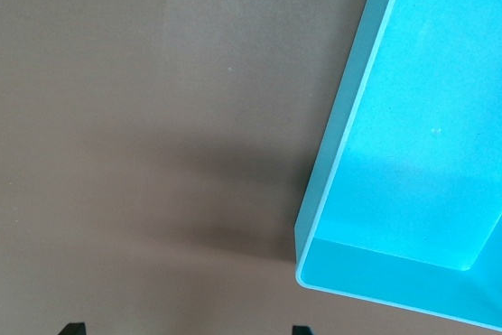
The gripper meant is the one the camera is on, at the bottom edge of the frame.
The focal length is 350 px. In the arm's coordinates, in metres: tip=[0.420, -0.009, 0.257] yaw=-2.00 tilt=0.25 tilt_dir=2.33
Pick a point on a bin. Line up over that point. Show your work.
Bin: pixel (394, 216)
Going straight down, the gripper lands at: (224, 183)
Offset right in the image: about 0.197 m
Offset up in the image: about -0.036 m
Image right, in the arm's axes = (cos(yaw), sin(yaw)) = (cos(-2.00), sin(-2.00)) = (-0.416, -0.909)
Image up, in the arm's axes = (-sin(yaw), cos(yaw)) = (0.909, -0.416)
Move = offset right * image right + offset up * image up = 0.197 * (-0.416, -0.909) + (-0.036) * (0.909, -0.416) = (-0.115, -0.164) m
Target = tip + move = (0.420, -0.009) + (-0.115, -0.164) = (0.305, -0.173) m
Length of the move = sqrt((-0.115)^2 + (-0.164)^2) = 0.200 m
Lined up already (within 0.02 m)? 0.200 >= 0.02, so no
